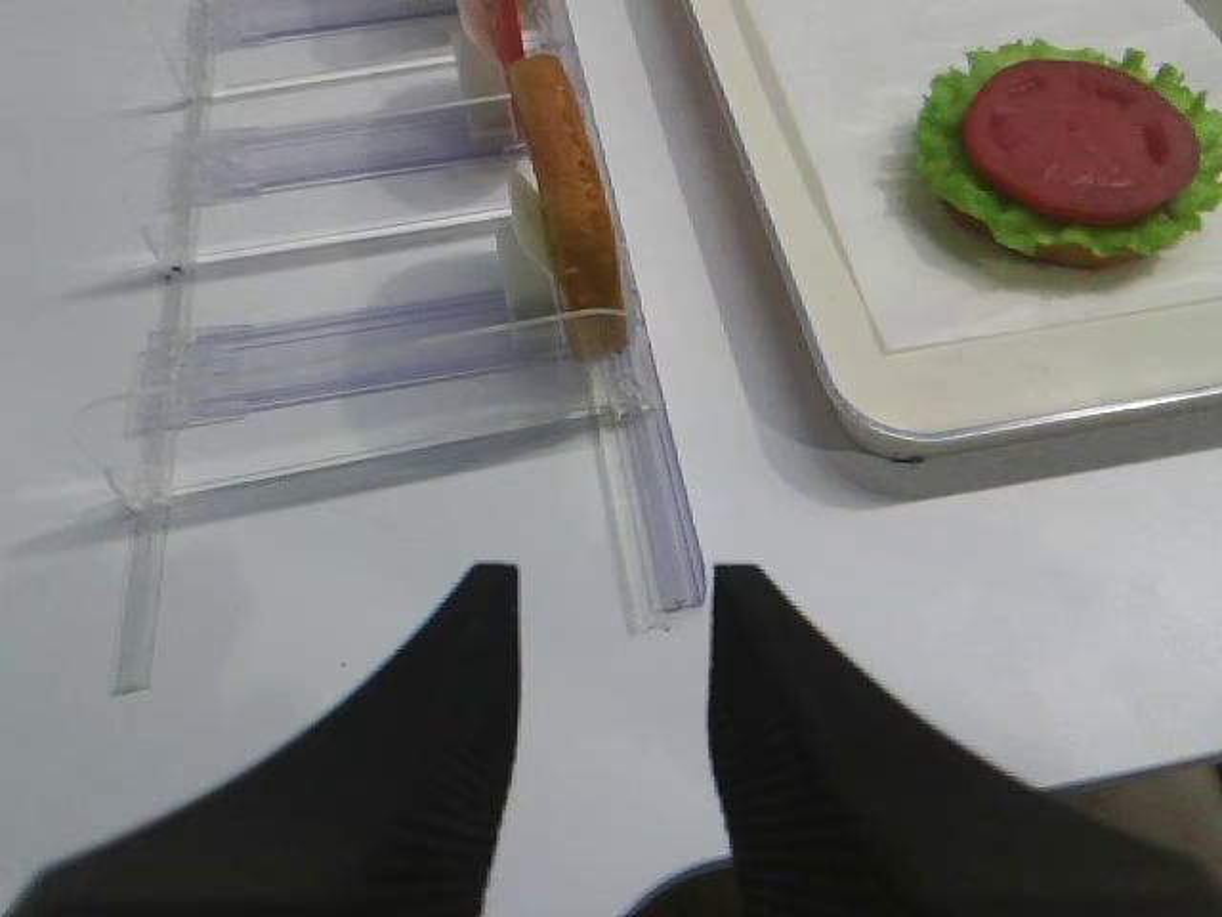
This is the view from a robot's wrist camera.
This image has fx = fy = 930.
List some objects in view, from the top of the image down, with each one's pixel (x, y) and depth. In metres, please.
1. white paper sheet: [856, 75]; 0.425 m
2. red tomato slice: [1091, 144]; 0.354 m
3. green lettuce leaf: [942, 159]; 0.365 m
4. white tray: [978, 392]; 0.329 m

